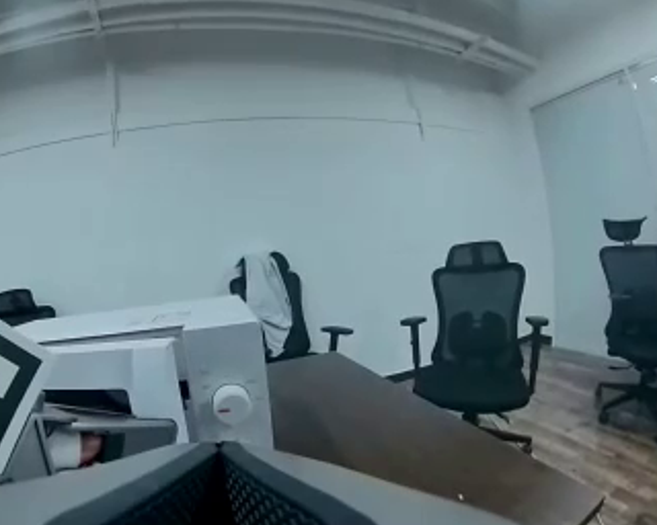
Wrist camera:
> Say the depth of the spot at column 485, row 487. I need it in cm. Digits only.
35
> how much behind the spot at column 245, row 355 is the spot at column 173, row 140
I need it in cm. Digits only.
159
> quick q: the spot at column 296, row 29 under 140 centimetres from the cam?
no
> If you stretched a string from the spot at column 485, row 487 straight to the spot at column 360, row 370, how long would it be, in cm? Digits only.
50
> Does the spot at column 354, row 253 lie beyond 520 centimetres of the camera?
no
